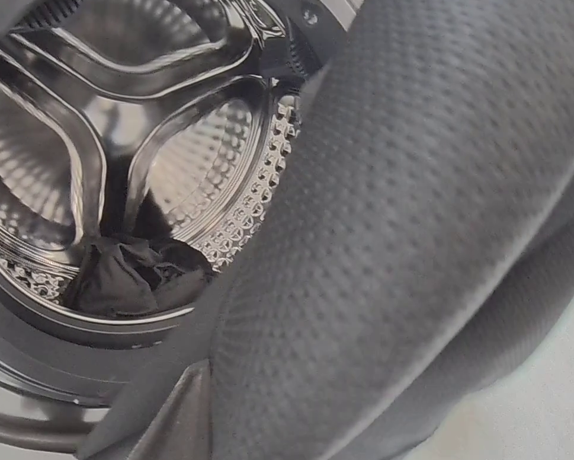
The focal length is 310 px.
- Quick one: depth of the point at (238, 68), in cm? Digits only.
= 42.7
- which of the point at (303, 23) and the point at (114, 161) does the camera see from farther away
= point at (114, 161)
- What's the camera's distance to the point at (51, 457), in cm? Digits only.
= 17.4
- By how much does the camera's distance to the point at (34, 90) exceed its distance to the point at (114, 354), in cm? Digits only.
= 4.2
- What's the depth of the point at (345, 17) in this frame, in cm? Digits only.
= 15.6
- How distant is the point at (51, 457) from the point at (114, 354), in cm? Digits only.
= 11.1
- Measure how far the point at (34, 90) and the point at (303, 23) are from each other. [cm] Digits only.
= 32.5
